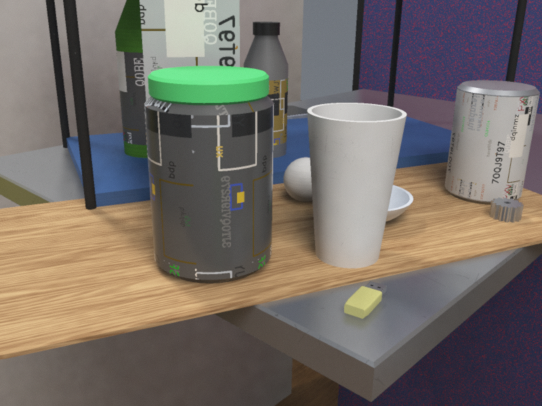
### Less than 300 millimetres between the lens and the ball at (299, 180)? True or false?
false

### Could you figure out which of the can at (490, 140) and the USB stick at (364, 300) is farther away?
the can

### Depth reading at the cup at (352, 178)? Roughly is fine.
~385 millimetres

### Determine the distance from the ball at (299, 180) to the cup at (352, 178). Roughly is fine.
~142 millimetres

